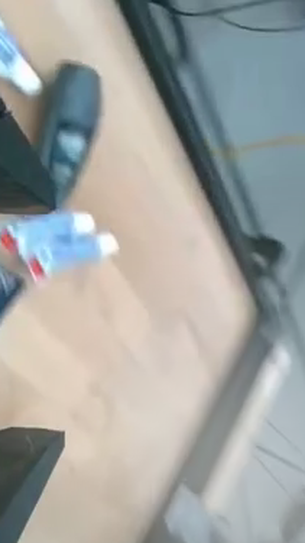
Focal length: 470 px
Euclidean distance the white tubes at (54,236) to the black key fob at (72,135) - 0.080 m
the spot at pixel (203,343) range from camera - 0.614 m
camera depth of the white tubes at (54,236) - 0.373 m
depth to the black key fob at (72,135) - 0.353 m
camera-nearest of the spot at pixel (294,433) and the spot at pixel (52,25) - the spot at pixel (52,25)
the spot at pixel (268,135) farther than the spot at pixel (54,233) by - 2.060 m
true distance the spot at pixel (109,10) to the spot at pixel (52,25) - 0.067 m
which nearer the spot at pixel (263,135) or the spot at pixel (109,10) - the spot at pixel (109,10)
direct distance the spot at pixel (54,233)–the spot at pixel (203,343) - 0.308 m
